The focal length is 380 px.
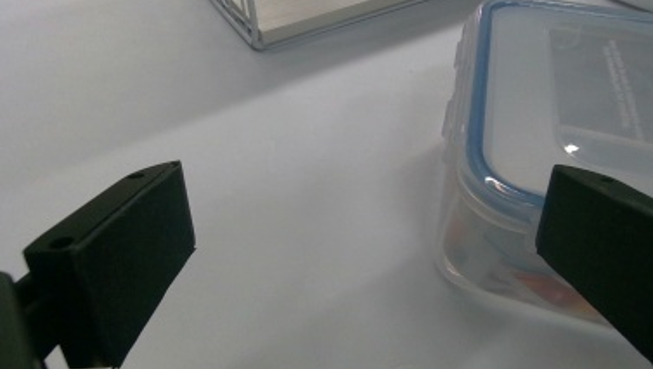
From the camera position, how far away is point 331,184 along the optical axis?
0.616ft

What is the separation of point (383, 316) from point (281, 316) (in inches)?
1.58

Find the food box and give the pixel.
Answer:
(579,101)

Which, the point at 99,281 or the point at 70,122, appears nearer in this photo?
the point at 99,281

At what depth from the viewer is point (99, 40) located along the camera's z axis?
0.268 metres

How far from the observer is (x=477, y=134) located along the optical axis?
12.1 cm

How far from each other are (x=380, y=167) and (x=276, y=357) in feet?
0.337

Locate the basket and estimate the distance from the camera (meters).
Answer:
[319, 6], 0.269 meters

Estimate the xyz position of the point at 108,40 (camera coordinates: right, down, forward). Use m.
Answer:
(-0.153, -0.101, 0.268)

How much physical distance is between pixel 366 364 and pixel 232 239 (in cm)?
7.7

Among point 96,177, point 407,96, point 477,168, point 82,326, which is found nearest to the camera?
point 82,326

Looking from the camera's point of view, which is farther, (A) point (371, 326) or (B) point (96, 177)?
(B) point (96, 177)

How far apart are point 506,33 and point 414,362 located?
0.139 metres

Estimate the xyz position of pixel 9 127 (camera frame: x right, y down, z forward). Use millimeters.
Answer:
(-176, -32, 214)

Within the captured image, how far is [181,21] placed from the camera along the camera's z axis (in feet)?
0.929

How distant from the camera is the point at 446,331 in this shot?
0.143 metres

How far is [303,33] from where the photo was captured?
0.264 meters

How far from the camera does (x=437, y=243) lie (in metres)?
0.166

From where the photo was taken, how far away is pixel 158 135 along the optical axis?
0.210m
